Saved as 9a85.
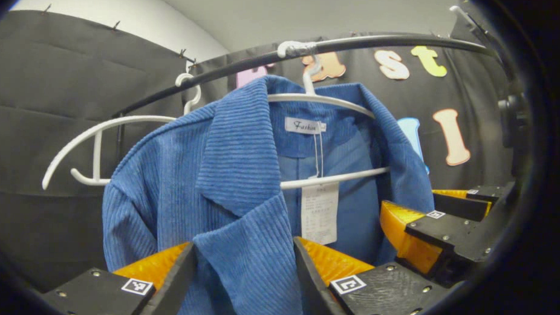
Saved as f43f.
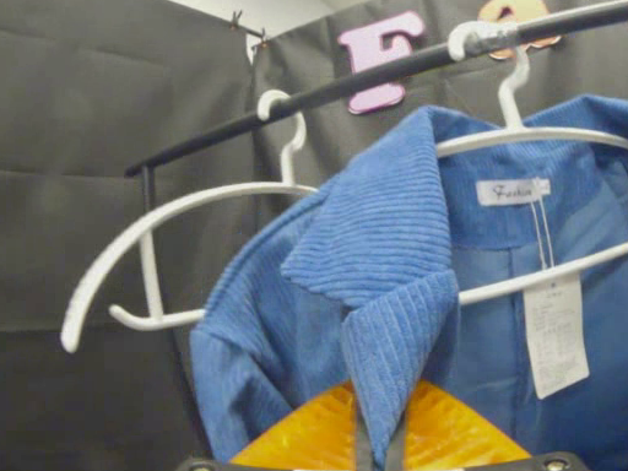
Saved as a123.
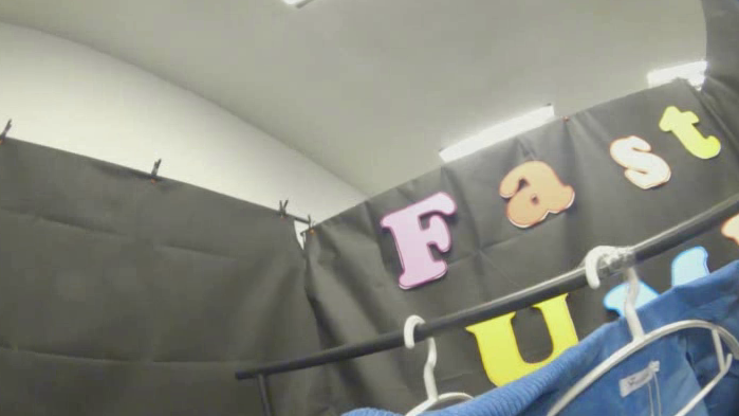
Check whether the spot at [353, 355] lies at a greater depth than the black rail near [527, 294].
Yep.
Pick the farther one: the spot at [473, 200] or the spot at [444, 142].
spot at [444, 142]
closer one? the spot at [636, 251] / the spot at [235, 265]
spot at [636, 251]
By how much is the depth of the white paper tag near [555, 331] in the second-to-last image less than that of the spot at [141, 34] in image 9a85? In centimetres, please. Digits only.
76.7
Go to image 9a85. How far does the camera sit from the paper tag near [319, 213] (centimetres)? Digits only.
21.4
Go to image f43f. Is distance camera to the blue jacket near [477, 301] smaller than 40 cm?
Yep.
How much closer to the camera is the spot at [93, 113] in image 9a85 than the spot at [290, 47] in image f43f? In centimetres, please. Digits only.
71.5
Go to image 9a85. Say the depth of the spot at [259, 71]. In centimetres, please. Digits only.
109.3
